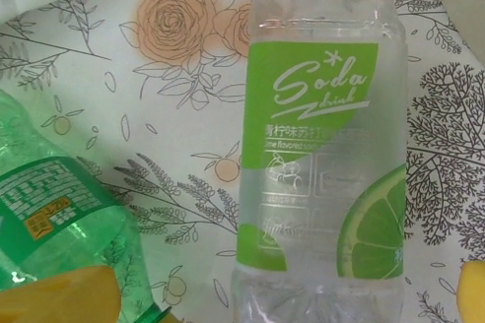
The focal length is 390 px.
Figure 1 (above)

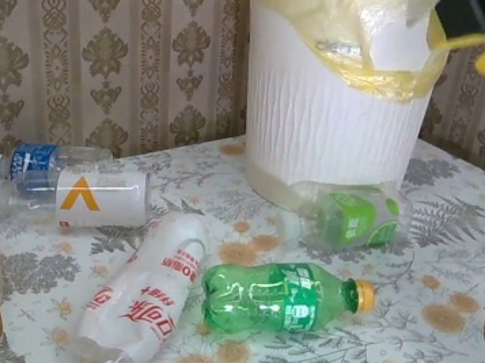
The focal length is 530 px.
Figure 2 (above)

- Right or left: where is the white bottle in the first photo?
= right
